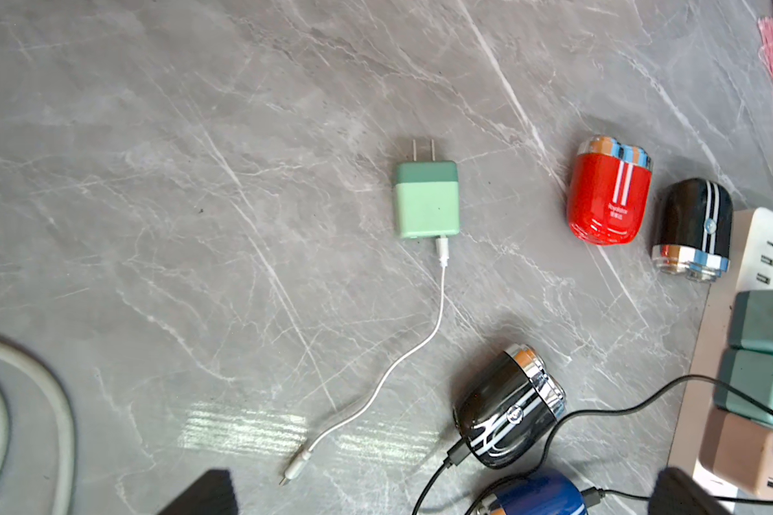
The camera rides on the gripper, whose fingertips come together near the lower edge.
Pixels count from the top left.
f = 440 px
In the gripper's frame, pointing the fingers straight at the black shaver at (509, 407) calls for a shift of 40 millimeters to the right and 121 millimeters down.
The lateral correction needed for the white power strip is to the right.
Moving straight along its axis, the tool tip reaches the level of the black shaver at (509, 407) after 140 millimeters.
